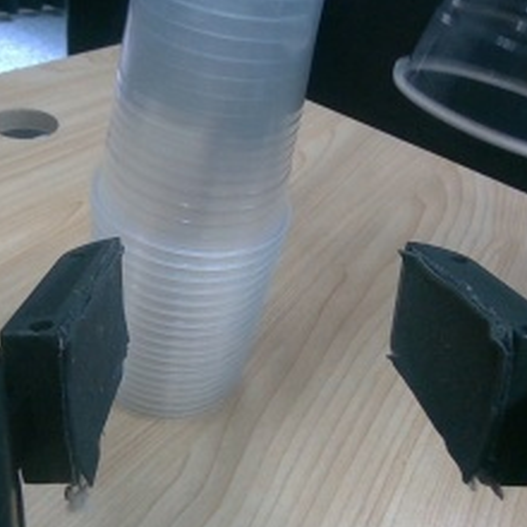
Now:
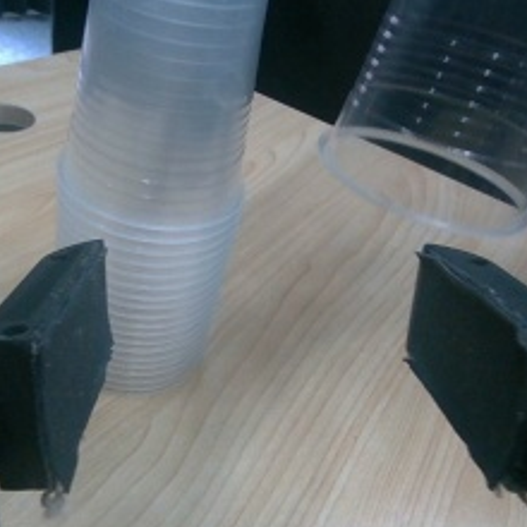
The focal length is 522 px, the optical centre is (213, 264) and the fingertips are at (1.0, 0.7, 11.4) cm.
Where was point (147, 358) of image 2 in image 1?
[184, 384]
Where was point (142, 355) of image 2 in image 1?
[180, 382]
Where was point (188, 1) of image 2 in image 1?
[235, 13]
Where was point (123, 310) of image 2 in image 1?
[159, 335]
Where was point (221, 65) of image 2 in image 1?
[269, 82]
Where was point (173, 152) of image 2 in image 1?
[214, 174]
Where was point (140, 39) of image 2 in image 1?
[183, 55]
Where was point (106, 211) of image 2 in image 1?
[142, 235]
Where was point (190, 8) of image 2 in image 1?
[238, 21]
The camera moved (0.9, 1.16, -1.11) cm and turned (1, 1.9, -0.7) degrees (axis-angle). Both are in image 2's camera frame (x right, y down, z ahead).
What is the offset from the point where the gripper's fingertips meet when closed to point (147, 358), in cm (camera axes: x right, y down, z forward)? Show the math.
Match in image 1: (184, 384)
Lens distortion: small
Without the rotation = (184, 384) rotated by (-1, -1.9, 0.7) degrees = (165, 393)
Parallax in y = 393 − 358 = 35 px
Pixels from centre = 393 − 264 = 129 px
Depth = (focal length × move down − pixels from centre × move ahead) ÷ parallax = (522 × 1.16 − 129 × (-1.11)) ÷ 35 = (605.52 − (-143.19)) ÷ 35 = 748.71 ÷ 35 = 21.4 cm
Right of the camera = (x − centre x) × depth ÷ focal length = (147 − 213) × 21.4 ÷ 522 = -2.7 cm
Down from the camera = (y − centre y) × depth ÷ focal length = (358 − 264) × 21.4 ÷ 522 = 3.9 cm
From the fingertips = (right, down, depth) − fingertips = (-2.7, 3.9, 21.4) − (1.0, 0.7, 11.4) = (-3.7, 3.2, 10.0) cm
Between the fingers? no
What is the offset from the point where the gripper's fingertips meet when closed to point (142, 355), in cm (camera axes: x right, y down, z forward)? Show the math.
Match in image 1: (180, 382)
Lens distortion: small
Without the rotation = (180, 382) rotated by (-1, -1.9, 0.7) degrees = (161, 391)
Parallax in y = 391 − 355 = 36 px
Pixels from centre = 391 − 264 = 127 px
Depth = (focal length × move down − pixels from centre × move ahead) ÷ parallax = (522 × 1.16 − 127 × (-1.11)) ÷ 36 = (605.52 − (-140.97)) ÷ 36 = 746.49 ÷ 36 = 20.7 cm
Right of the camera = (x − centre x) × depth ÷ focal length = (142 − 213) × 20.7 ÷ 522 = -2.8 cm
Down from the camera = (y − centre y) × depth ÷ focal length = (355 − 264) × 20.7 ÷ 522 = 3.6 cm
From the fingertips = (right, down, depth) − fingertips = (-2.8, 3.6, 20.7) − (1.0, 0.7, 11.4) = (-3.8, 2.9, 9.3) cm
Between the fingers? no
